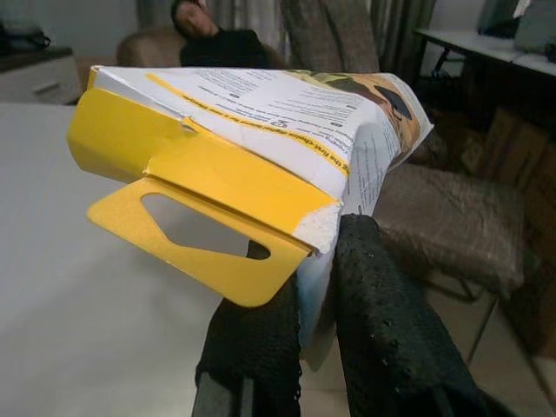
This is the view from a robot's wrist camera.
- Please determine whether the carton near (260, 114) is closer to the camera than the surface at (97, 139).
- No
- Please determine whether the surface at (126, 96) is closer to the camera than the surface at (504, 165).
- Yes
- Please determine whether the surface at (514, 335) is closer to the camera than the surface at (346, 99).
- No
